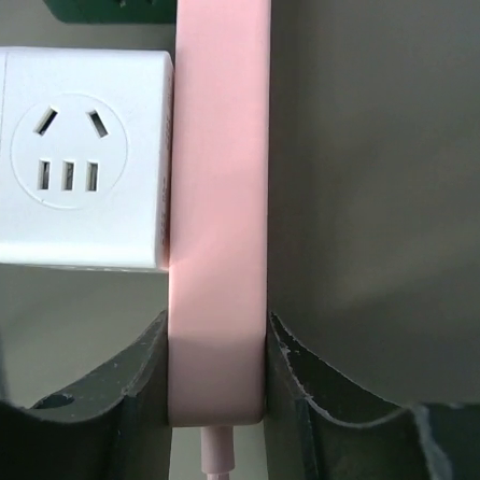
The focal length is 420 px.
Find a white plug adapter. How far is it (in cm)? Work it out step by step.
Pixel: (57, 133)
Edges: (50, 265), (60, 49)
Size in the image = √((60 - 50)² + (265 - 49)²) = 216 px
True size ≈ 5.7 cm
Distance = focal length · true size / size in the image = 420 · 5.7 / 216 = 11.1 cm
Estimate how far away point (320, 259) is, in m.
0.142
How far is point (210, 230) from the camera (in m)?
0.110
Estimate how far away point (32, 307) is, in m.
0.230
